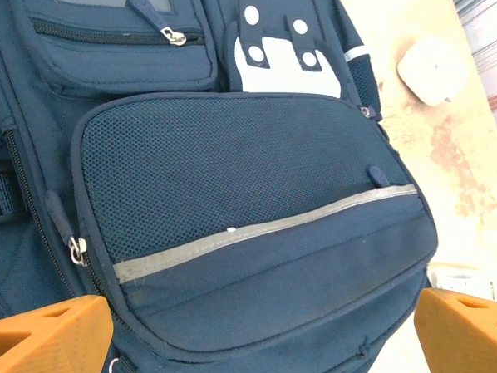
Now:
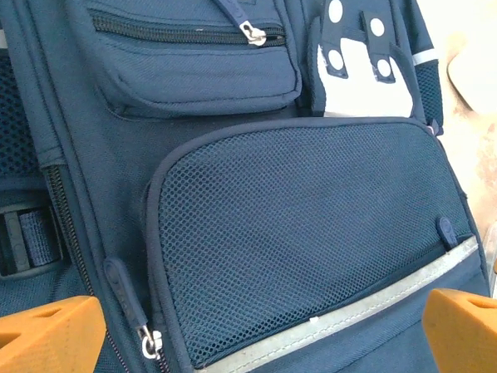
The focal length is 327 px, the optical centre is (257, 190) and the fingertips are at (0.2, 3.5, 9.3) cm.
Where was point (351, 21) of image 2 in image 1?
[274, 23]
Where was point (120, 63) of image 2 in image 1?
[54, 54]
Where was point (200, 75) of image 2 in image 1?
[125, 65]
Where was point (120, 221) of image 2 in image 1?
[59, 168]
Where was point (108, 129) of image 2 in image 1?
[50, 104]
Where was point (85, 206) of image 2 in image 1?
[31, 157]
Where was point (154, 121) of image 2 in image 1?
[87, 100]
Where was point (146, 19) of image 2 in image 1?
[80, 26]
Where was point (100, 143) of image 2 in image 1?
[44, 113]
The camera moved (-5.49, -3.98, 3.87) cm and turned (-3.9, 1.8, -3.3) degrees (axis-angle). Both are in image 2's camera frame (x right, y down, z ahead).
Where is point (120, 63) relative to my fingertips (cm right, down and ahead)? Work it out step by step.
Same point in image 1: (54, 54)
Lens distortion: small
Without the rotation = (54, 54) rotated by (3.9, -1.8, 3.3) degrees = (42, 11)
Disparity in x = 42 - 120 = -78 px
Pixels from centre = 42 - 257 = -215 px
Depth = (focal length × move right - pixels from centre × move ahead) / disparity = (327 × (-5.49) - (-215) × 3.87) / (-78) = (-1795.23 - (-832.05)) / (-78) = -963.18 / (-78) = 12.3 cm
Right of the camera = (x - centre x) × depth / focal length = (120 - 257) × 12.3 / 327 = -5.2 cm
Down from the camera = (y - centre y) × depth / focal length = (63 - 190) × 12.3 / 327 = -4.8 cm
Offset = (right, down, depth) - fingertips = (-5.2, -4.8, 12.3) - (0.2, 3.5, 9.3) = (-5.4, -8.3, 3.0) cm
Between the fingers? no
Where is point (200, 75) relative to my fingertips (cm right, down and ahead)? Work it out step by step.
Same point in image 1: (125, 65)
Lens distortion: small
Without the rotation = (125, 65) rotated by (3.9, -1.8, 3.3) degrees = (117, 29)
Disparity in x = 117 - 200 = -83 px
Pixels from centre = 117 - 257 = -140 px
Depth = (focal length × move right - pixels from centre × move ahead) / disparity = (327 × (-5.49) - (-140) × 3.87) / (-83) = (-1795.23 - (-541.8)) / (-83) = -1253.43 / (-83) = 15.1 cm
Right of the camera = (x - centre x) × depth / focal length = (200 - 257) × 15.1 / 327 = -2.6 cm
Down from the camera = (y - centre y) × depth / focal length = (75 - 190) × 15.1 / 327 = -5.3 cm
Offset = (right, down, depth) - fingertips = (-2.6, -5.3, 15.1) - (0.2, 3.5, 9.3) = (-2.8, -8.8, 5.8) cm
Between the fingers? no
